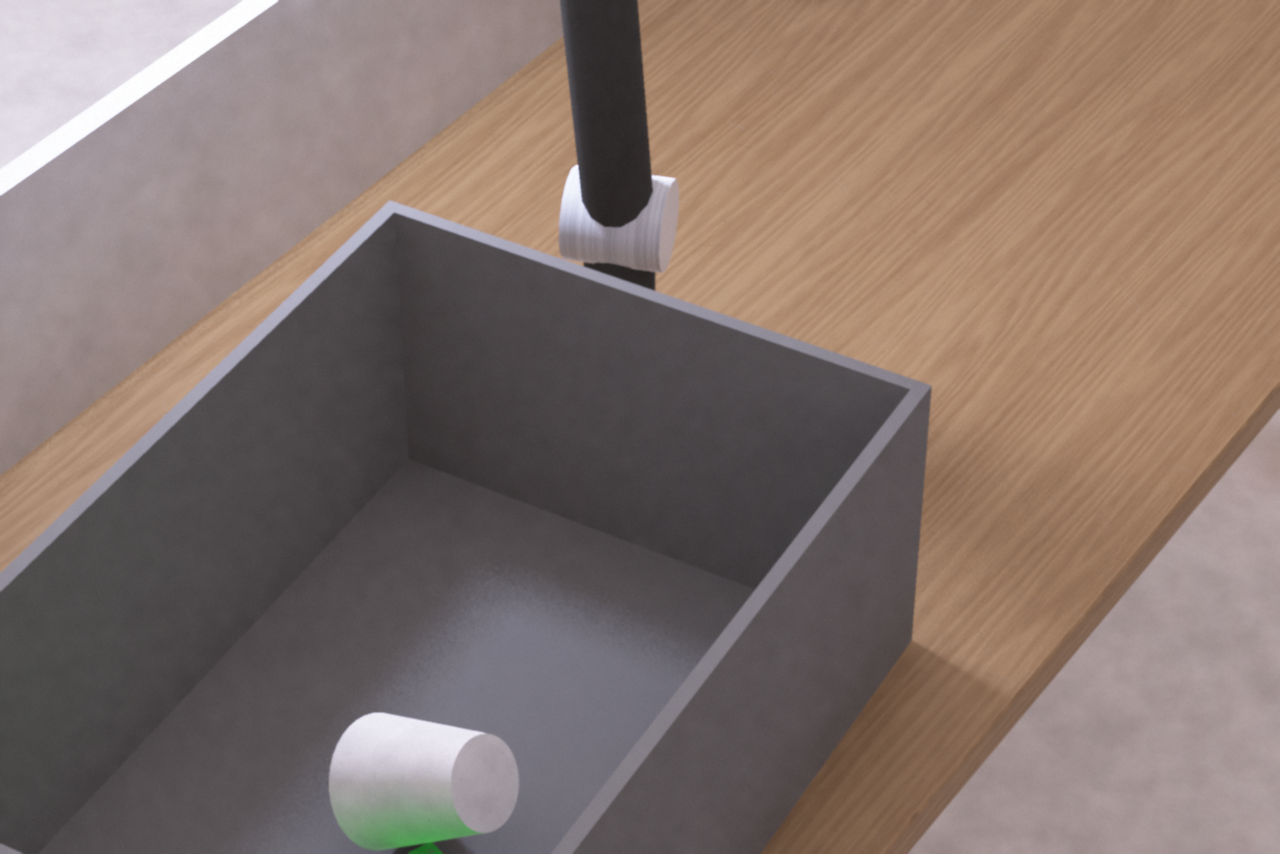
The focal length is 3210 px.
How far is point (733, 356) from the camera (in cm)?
206.0
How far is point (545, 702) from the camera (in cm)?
209.4
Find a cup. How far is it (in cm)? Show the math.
Pixel: (419, 782)
Endpoints: (330, 772), (513, 808)
Size in the image = sqrt((513 - 330)^2 + (808 - 772)^2) = 187 px
Physical size ≈ 11.5 cm
Distance = focal length * physical size / size in the image = 3210 * 11.5 / 187 = 197.4 cm
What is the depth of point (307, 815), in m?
2.017
